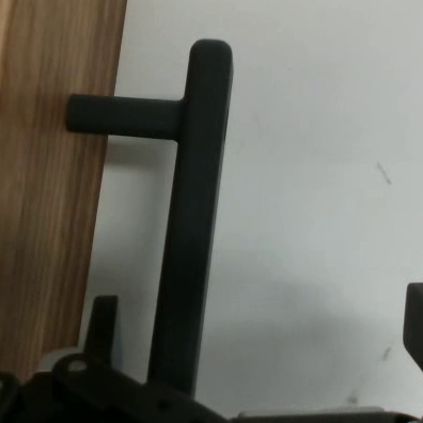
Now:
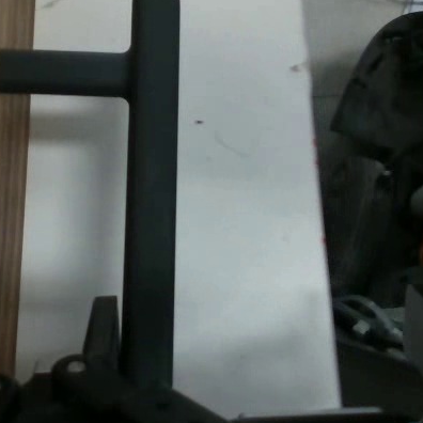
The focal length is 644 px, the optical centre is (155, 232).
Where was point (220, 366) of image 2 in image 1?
out of view
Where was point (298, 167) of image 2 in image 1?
out of view
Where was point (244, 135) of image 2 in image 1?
out of view
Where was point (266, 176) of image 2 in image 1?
out of view
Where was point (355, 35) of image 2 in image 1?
out of view
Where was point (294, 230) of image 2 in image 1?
out of view
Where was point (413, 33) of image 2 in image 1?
out of view
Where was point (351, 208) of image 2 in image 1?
out of view
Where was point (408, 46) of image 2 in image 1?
out of view
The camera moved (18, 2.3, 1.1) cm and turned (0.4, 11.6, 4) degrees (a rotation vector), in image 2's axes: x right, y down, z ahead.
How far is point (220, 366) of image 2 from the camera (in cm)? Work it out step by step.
Match in image 1: out of view, so can't triangulate
Estimated depth ~ 23.9 cm
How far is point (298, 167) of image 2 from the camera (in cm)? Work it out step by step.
Match in image 1: out of view, so can't triangulate
Estimated depth ~ 25.2 cm
